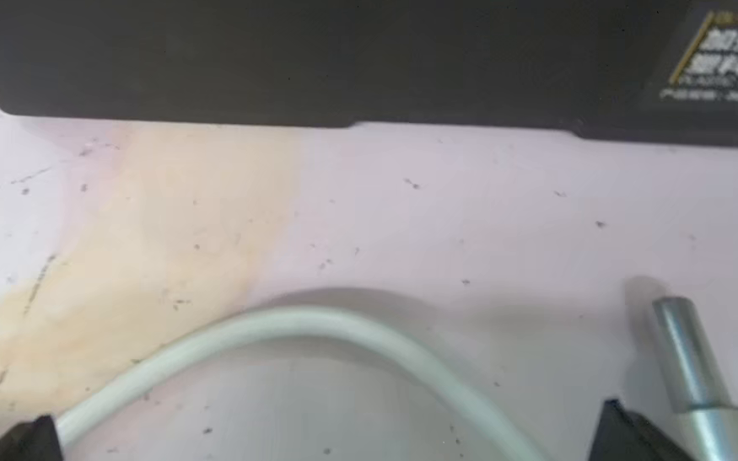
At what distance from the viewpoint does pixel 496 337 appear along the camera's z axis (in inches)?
6.39

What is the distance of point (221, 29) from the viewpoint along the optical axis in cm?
14.3

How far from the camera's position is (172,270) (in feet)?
0.557

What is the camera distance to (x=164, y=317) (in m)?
0.164

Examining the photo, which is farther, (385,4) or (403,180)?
(403,180)

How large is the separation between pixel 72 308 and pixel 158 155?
52 millimetres

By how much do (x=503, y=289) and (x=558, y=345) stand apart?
0.74 inches

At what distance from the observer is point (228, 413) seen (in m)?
0.154

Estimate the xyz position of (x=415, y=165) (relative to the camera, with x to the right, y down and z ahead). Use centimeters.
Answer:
(1.4, -2.1, 18.4)

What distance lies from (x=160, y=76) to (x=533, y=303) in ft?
0.407

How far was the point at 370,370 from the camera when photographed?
0.159m

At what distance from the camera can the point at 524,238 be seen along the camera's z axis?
0.570 feet

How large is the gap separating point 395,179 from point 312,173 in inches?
1.06

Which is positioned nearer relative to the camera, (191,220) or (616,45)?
(616,45)

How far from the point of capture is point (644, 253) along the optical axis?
0.171 metres

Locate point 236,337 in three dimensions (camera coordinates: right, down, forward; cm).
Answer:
(-3.6, 2.6, 15.6)

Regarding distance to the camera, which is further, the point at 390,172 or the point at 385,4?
the point at 390,172
